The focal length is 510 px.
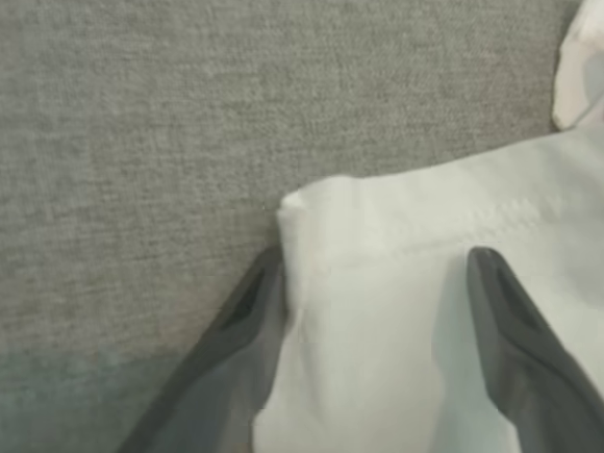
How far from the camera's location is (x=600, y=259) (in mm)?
95

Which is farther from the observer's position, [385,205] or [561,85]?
[561,85]

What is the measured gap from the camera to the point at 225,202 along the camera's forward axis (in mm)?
95

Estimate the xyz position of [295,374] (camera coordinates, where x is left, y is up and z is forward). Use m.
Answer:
(0.001, -0.027, 0.093)

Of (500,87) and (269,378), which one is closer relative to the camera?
(269,378)

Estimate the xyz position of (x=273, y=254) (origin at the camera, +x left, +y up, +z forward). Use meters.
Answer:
(0.005, -0.005, 0.095)

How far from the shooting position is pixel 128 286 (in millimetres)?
87

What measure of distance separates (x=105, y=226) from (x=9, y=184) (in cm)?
1.5

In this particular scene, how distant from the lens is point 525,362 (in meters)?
0.07

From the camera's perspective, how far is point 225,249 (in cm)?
9.4

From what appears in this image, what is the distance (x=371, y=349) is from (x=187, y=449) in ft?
0.13

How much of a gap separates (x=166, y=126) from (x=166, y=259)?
0.079 ft

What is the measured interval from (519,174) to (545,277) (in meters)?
0.02

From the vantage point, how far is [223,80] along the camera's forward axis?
0.10 meters

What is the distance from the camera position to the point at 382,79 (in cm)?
11.1

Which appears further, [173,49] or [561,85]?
[561,85]

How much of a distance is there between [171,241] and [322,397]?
39 mm

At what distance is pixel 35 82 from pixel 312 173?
0.162 ft

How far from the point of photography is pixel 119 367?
0.279 ft

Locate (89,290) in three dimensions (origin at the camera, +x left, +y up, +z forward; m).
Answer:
(0.034, -0.010, 0.086)

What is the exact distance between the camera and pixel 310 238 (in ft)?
0.32
